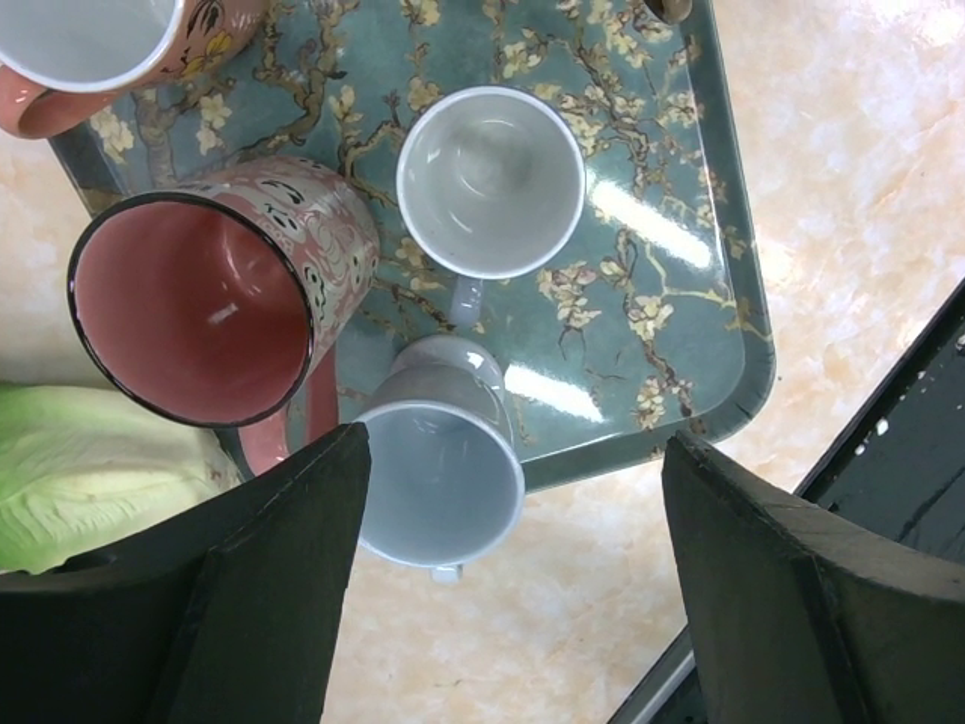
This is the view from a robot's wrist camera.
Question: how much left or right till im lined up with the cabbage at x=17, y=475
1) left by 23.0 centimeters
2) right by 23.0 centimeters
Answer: 1

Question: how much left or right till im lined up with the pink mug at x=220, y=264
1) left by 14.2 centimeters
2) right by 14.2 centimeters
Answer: 1

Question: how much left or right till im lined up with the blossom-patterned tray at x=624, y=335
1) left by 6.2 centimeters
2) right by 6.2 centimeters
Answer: 2

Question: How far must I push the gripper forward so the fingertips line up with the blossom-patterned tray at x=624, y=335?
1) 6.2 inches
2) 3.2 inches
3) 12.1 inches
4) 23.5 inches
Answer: 1

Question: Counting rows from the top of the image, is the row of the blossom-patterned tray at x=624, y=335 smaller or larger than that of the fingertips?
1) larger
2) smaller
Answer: 2

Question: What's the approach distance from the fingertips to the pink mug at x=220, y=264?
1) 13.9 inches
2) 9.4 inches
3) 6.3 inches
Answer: 3

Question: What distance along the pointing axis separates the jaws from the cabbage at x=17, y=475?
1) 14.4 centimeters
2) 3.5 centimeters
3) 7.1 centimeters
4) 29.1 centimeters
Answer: 3

